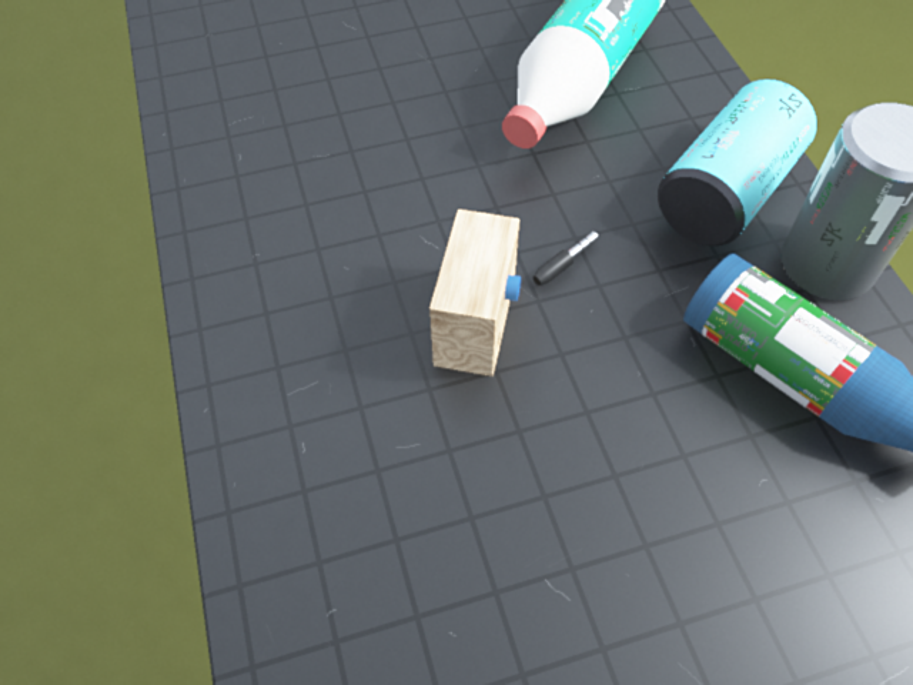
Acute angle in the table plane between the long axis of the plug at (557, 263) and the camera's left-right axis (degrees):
43
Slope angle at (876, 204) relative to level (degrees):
90
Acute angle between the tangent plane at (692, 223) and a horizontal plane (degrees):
90
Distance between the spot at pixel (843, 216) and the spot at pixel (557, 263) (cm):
18.3
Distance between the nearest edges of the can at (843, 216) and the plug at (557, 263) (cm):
13.0
